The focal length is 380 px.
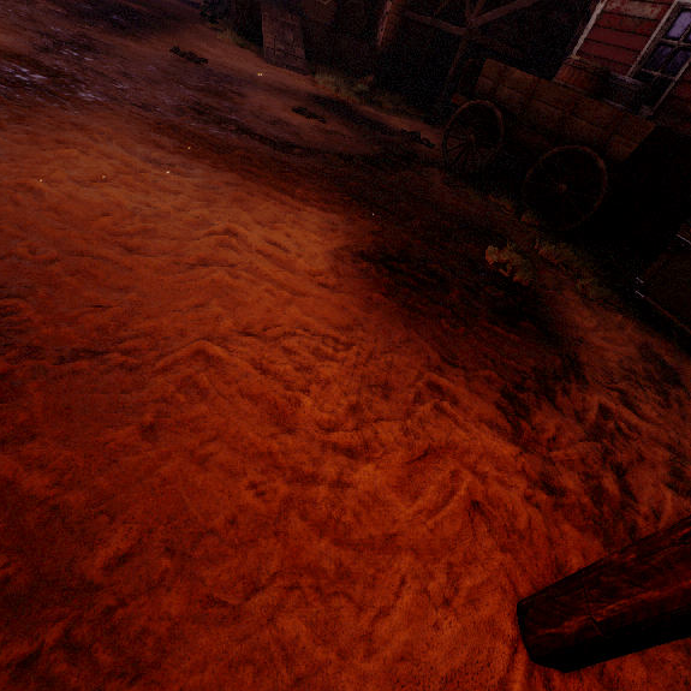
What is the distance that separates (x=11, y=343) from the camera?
1.77 metres

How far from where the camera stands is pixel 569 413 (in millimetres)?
2666

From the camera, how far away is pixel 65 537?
1316 mm

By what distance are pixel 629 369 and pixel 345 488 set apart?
3.01 m

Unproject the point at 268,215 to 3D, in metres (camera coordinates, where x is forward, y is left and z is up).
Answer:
(3.44, 0.69, 1.17)

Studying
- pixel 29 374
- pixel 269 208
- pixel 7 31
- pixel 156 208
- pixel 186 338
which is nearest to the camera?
pixel 29 374

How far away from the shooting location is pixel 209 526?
148 centimetres

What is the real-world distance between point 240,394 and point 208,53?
925cm

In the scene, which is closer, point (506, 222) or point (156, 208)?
point (156, 208)

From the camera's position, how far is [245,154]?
173 inches

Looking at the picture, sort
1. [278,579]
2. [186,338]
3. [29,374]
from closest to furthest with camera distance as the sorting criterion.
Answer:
[278,579] → [29,374] → [186,338]

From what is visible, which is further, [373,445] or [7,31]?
[7,31]

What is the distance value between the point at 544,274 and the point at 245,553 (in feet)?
14.2

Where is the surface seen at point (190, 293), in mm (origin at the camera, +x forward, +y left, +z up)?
(2383, 965, 325)

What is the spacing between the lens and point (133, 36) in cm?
709

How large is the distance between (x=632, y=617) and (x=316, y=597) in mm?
976

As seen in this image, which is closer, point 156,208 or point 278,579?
point 278,579

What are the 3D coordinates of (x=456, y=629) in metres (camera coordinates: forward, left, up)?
(1.46, -0.41, -1.05)

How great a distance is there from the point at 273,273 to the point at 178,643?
213cm

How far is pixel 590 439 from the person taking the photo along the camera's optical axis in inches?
99.3

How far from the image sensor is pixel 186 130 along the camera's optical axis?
14.4ft

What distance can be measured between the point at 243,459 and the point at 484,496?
1.20 metres

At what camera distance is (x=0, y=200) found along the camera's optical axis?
2.48 m
